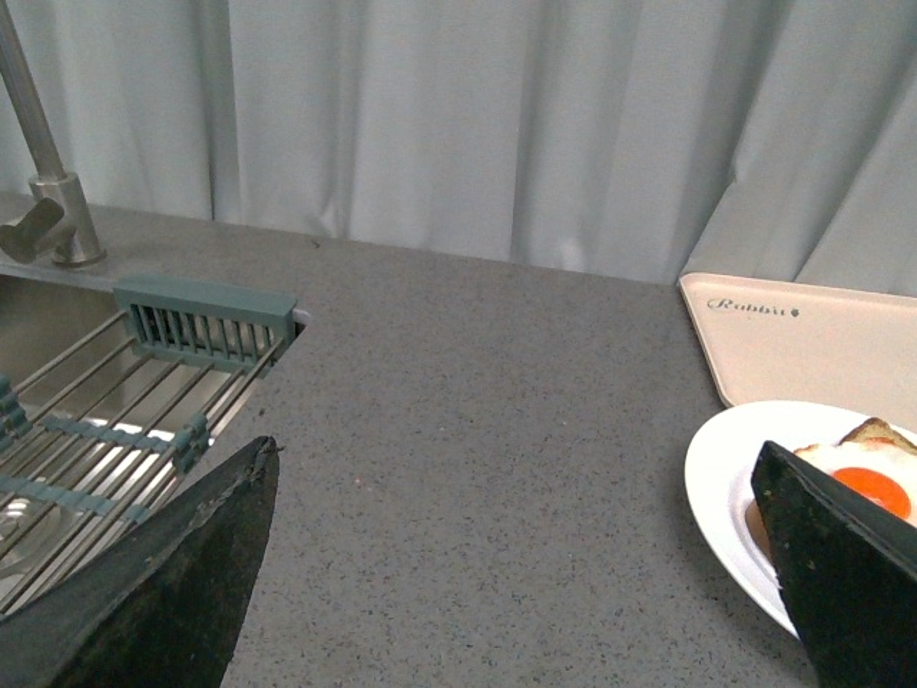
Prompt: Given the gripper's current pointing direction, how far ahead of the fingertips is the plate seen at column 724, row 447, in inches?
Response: 9.2

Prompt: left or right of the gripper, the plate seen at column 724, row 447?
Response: right

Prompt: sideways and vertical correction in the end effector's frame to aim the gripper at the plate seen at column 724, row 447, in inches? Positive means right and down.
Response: [7.0, 7.6]

